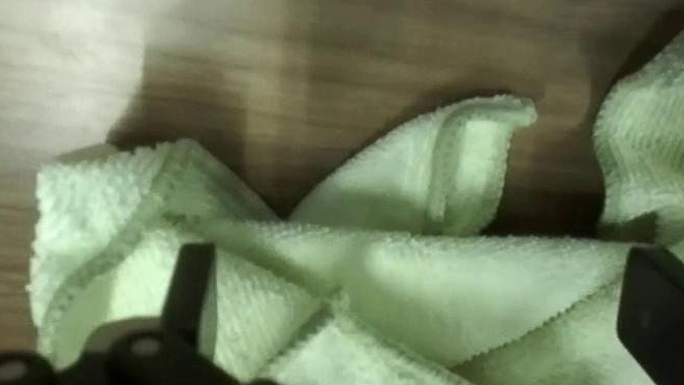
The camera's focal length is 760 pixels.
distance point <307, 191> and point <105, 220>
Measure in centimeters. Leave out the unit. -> 7
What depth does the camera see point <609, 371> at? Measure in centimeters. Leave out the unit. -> 21
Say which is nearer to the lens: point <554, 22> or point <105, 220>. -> point <105, 220>
